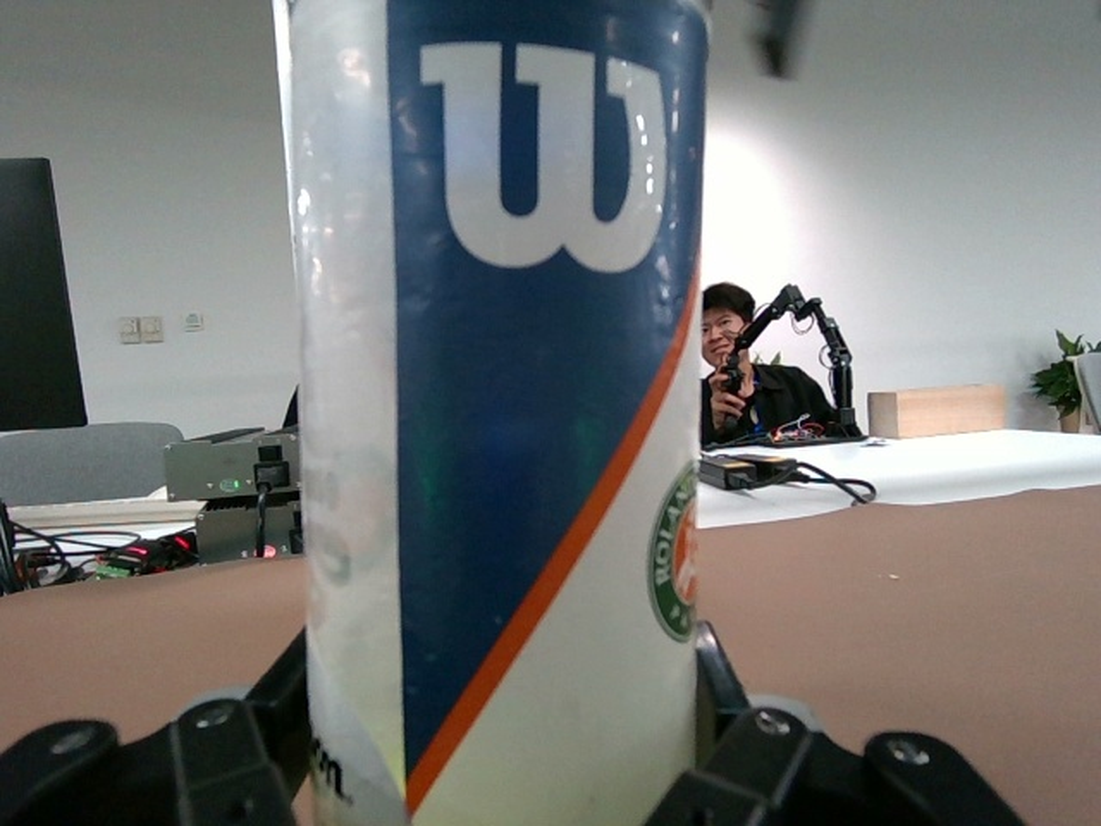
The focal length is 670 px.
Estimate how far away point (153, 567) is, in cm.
59.0
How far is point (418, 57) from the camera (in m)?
0.09
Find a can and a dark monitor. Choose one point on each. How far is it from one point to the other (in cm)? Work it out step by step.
Can: at (494, 159), depth ≈ 8.9 cm
Dark monitor: at (40, 369), depth ≈ 79.6 cm
Difference in the image plane ≈ 61.3 cm
Depth difference = 79.6 - 8.9 = 70.7 cm
Distance = √(difference in the image plane² + depth difference²) = √(61.3² + 70.7²) = 93.6 cm
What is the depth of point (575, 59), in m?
0.09
